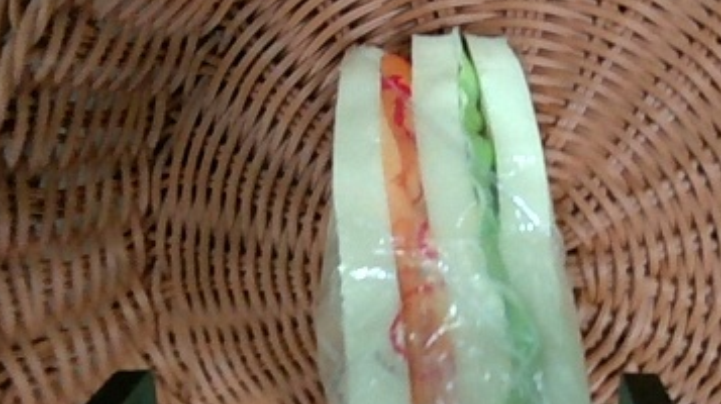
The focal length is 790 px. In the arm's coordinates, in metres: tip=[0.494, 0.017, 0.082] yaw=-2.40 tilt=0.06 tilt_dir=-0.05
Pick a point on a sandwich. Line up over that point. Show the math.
Sandwich: at (443, 328)
Where the gripper would land: (393, 384)
Error right in the image ≈ 0.010 m
Error up in the image ≈ 0.012 m
Image right, in the arm's axes = (cos(yaw), sin(yaw)) = (cos(-2.40), sin(-2.40)) = (-0.737, -0.675)
Image up, in the arm's axes = (-sin(yaw), cos(yaw)) = (0.675, -0.737)
Move = error right × image right + error up × image up = 0.010 × (-0.737, -0.675) + 0.012 × (0.675, -0.737) = (0.001, -0.016) m
New position = tip + move = (0.494, 0.017) + (0.001, -0.016) = (0.495, 0.001) m
Length of the move = √(0.001² + (-0.016)²) = 0.016 m
Lined up to begin with (within 0.02 m)? 0.016 < 0.02, so yes
